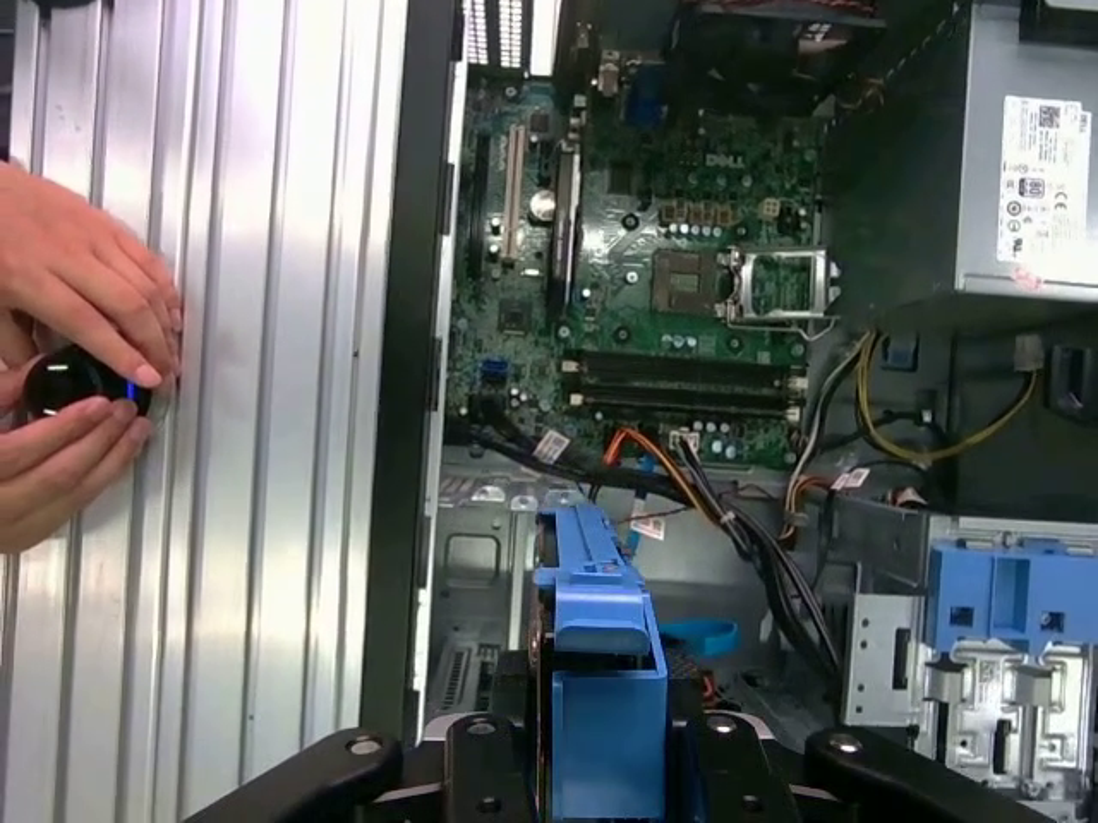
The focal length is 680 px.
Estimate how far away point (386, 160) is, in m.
0.459
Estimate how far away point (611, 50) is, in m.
0.404
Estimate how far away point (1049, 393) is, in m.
0.321
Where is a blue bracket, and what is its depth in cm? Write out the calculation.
Position in the image: (608, 652)
Edge pixels: (555, 666), (662, 658)
Apparent size = √((662 - 555)² + (666 - 658)²) = 107 px
Actual size ≈ 2.0 cm
Depth = focal length · actual size / apparent size = 680 · 2.0 / 107 = 12.7 cm
